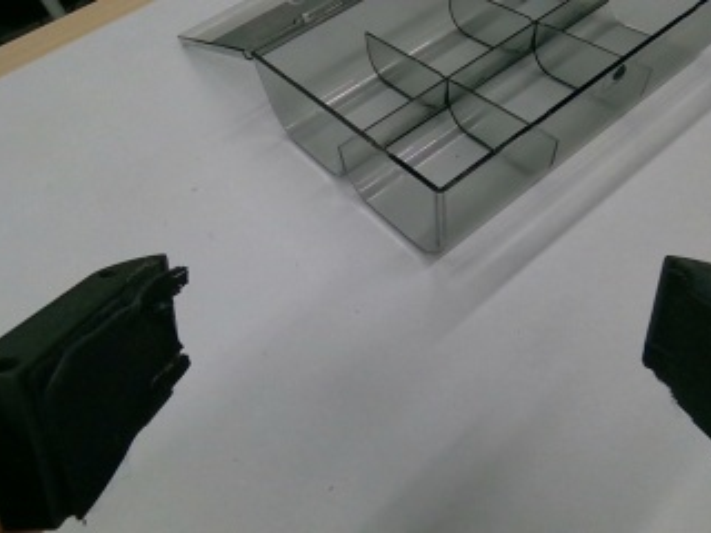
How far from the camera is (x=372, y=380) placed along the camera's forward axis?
0.168 meters

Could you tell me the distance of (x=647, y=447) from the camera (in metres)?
0.142

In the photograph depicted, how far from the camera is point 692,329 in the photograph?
7.8cm

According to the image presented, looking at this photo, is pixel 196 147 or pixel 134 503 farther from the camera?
pixel 196 147

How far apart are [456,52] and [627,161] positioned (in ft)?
0.375

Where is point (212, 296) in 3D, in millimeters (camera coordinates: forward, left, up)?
(200, 58, -12)

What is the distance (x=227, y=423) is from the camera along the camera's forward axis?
0.168m

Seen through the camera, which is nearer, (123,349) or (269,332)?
(123,349)

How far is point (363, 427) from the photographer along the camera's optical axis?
0.160 m

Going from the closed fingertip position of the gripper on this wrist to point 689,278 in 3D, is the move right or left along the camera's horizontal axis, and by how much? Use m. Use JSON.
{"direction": "right", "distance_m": 0.041}

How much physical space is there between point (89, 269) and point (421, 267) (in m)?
0.147

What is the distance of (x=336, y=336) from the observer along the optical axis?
0.180 m

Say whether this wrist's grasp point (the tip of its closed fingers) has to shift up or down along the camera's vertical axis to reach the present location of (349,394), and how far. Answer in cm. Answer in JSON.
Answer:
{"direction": "down", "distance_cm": 4.2}

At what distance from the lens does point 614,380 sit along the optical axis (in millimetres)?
154

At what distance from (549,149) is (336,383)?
121 millimetres

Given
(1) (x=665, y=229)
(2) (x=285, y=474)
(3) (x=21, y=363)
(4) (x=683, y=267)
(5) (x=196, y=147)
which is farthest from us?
(5) (x=196, y=147)

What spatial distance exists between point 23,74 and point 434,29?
269mm

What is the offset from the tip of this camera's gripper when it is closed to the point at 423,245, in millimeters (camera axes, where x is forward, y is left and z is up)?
(80, -13, 10)

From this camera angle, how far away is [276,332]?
185 mm

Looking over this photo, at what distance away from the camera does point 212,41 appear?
0.311 metres

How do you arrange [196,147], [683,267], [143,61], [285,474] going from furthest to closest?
[143,61], [196,147], [285,474], [683,267]

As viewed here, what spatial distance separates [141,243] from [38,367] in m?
0.176

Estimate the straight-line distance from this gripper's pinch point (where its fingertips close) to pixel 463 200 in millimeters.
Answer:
64

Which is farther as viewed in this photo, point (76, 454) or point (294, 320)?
point (294, 320)

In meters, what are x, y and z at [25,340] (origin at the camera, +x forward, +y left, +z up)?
(0.063, 0.042, -0.009)

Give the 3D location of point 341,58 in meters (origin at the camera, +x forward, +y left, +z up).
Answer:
(0.247, 0.007, 0.107)

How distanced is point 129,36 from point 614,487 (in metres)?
0.373
